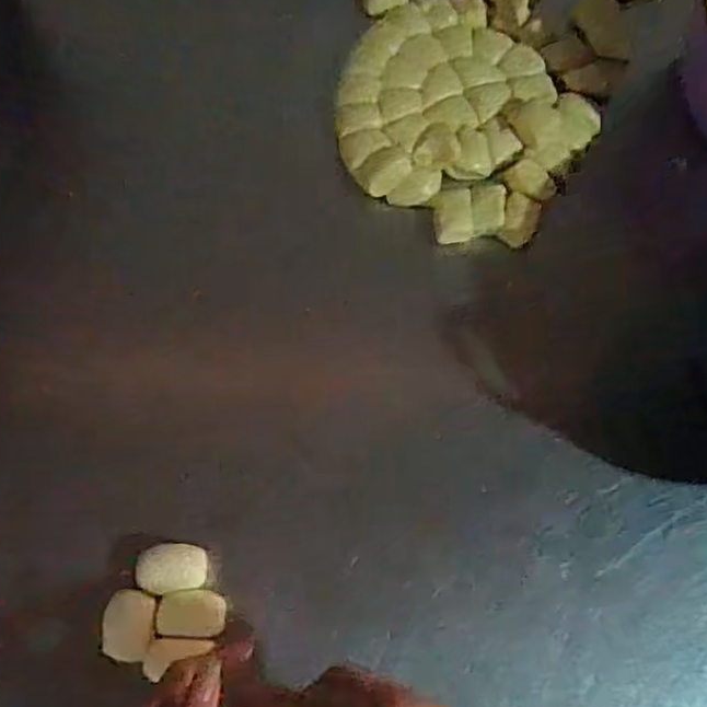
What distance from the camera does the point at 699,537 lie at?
51.6 centimetres

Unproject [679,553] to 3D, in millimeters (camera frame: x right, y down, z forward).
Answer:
(234, 144, 512)

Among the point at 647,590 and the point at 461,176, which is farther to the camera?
the point at 461,176

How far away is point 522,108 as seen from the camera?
24.55 inches

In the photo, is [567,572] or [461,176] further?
[461,176]

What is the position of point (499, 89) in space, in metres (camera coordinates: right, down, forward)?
(0.126, -0.228, 0.634)

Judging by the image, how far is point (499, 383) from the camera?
1.896 feet

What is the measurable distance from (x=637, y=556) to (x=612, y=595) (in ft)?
0.110

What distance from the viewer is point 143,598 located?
0.475 meters

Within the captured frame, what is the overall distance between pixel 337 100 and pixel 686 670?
1.686 feet

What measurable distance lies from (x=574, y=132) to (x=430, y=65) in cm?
13.6

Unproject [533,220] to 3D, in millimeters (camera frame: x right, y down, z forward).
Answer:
(146, -108, 592)

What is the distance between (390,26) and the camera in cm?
64.7

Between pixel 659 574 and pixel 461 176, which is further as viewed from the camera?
pixel 461 176

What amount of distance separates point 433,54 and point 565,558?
0.435m

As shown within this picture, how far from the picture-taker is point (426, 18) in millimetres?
654

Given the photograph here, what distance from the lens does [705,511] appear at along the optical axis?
0.519 meters

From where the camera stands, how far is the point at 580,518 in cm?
51.7

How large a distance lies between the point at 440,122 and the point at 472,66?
0.219 feet

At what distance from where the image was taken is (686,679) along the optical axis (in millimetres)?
486

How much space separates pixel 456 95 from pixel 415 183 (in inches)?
3.65
